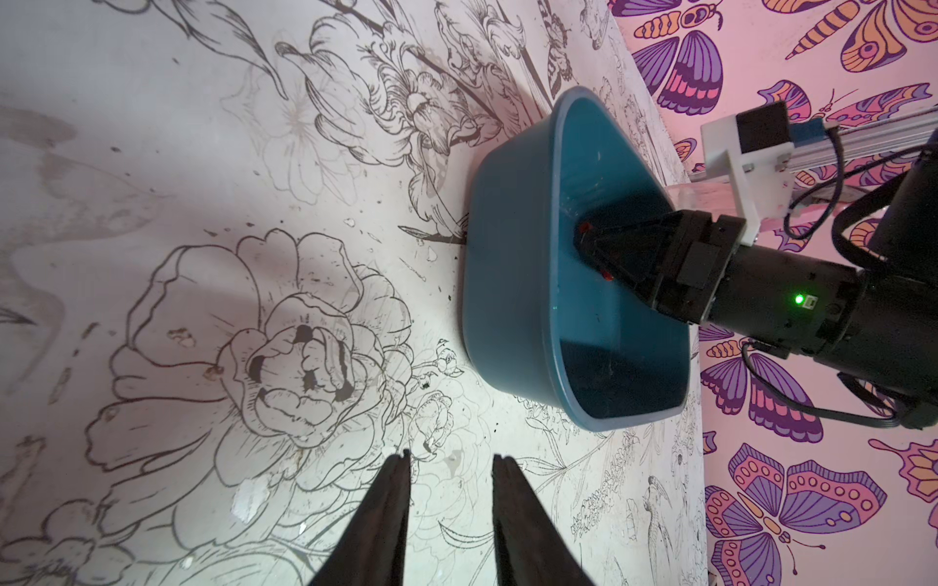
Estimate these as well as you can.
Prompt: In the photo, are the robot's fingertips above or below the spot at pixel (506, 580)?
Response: above

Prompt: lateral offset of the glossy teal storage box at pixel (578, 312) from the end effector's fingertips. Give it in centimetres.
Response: right 10.9cm

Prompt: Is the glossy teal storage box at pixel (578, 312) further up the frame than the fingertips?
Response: yes

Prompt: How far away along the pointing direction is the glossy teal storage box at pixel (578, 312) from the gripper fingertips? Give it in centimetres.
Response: 18.2cm

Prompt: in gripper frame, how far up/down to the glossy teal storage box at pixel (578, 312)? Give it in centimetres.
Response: down 5.8cm

